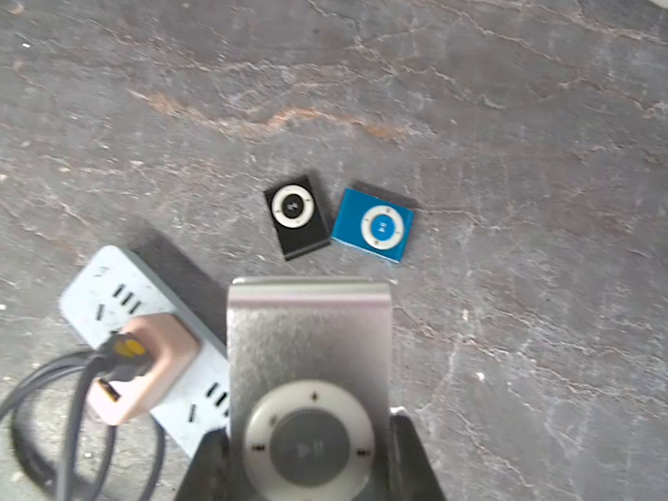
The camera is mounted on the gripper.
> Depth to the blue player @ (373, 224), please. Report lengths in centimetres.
28.0cm
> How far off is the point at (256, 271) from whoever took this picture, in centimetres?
29.2cm
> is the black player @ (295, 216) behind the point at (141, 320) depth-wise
Yes
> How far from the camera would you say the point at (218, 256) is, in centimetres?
29.4cm
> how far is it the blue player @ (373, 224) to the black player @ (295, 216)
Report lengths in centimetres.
4.4cm
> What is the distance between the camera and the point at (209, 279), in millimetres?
293mm
